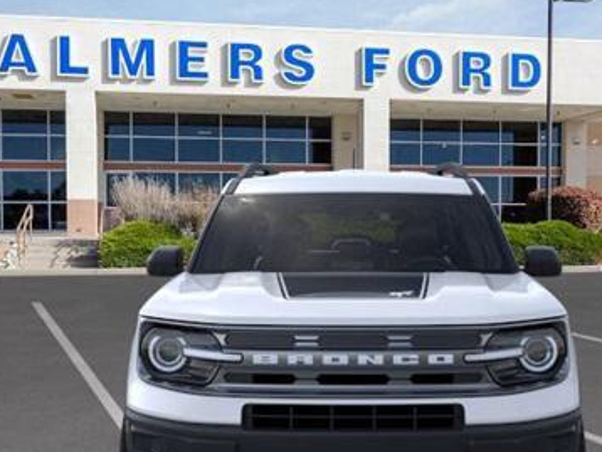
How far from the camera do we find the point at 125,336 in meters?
11.4

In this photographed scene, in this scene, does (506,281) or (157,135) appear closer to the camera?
(506,281)

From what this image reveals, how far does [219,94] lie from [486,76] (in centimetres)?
1003

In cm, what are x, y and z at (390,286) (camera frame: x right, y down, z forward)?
(41, 28, 398)

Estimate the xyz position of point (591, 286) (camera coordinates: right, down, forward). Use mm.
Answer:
(6186, 1291, 18279)

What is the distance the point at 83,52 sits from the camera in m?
30.6

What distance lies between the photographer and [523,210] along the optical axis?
33668 millimetres

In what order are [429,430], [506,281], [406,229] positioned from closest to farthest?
[429,430] < [506,281] < [406,229]

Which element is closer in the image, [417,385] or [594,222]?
[417,385]

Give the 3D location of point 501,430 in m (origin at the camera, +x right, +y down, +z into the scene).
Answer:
(0.79, 0.81, 3.38)

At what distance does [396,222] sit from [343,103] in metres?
29.1

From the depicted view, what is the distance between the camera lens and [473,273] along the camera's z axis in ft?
14.7

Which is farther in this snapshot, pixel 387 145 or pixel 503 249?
pixel 387 145

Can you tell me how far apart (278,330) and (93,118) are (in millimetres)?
28686

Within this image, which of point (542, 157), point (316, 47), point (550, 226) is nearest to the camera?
point (550, 226)

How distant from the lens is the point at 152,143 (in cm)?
3639

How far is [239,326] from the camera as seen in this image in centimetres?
357

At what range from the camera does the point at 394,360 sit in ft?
11.4

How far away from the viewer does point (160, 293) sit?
4.10 m

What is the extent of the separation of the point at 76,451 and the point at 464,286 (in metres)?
3.33

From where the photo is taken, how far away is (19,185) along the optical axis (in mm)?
35337

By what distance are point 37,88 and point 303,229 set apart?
27.3 metres

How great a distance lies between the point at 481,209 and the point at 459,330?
66.6 inches
